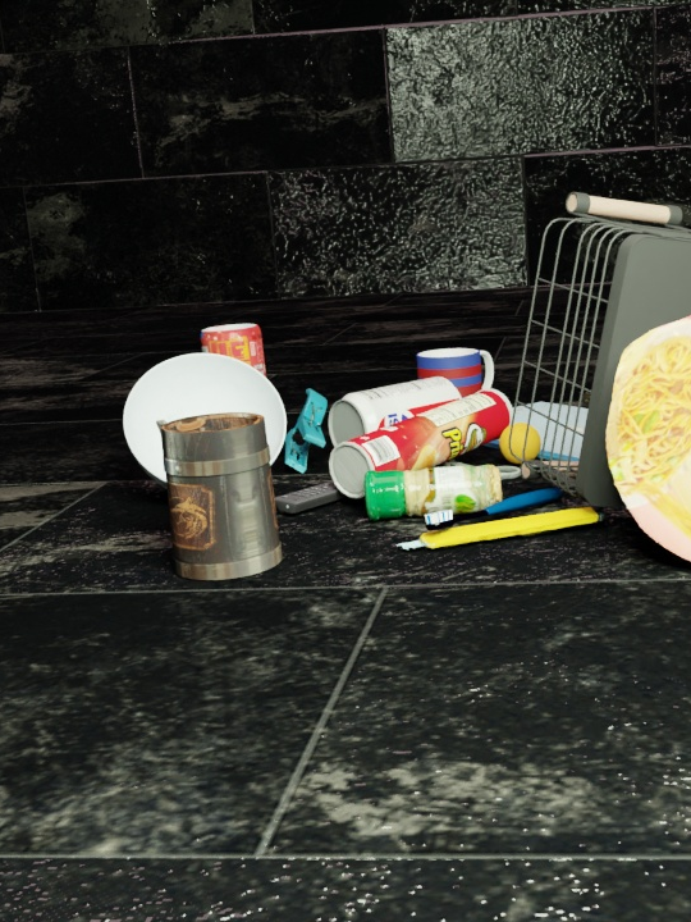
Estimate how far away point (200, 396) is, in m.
1.05
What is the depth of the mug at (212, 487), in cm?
87.5
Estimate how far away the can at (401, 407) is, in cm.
120.6
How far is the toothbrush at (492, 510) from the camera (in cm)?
93.4
